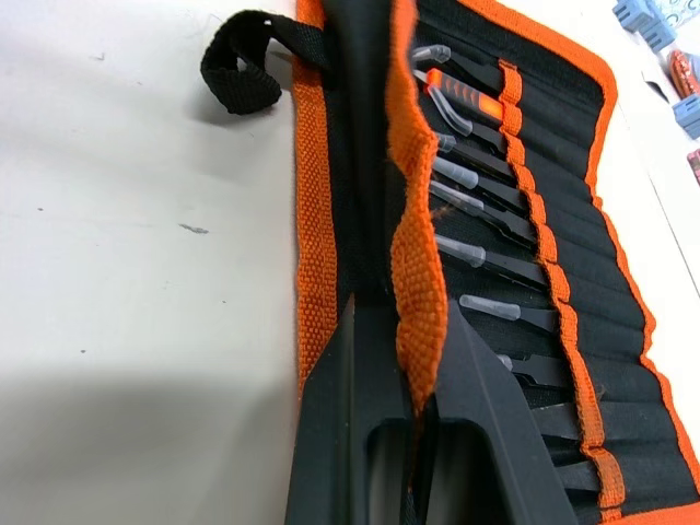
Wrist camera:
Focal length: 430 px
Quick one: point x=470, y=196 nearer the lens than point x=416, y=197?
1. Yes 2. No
2.
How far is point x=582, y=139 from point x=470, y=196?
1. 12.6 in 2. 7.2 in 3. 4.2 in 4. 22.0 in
3.
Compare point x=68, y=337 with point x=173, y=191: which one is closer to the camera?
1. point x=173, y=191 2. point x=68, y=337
2.
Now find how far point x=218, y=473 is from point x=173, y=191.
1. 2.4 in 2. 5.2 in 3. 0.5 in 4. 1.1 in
1.
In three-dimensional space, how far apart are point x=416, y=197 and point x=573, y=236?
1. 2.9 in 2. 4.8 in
2.
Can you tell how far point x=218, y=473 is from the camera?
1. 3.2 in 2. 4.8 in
1.
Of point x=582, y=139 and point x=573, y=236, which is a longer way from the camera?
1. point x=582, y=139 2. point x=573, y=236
1.
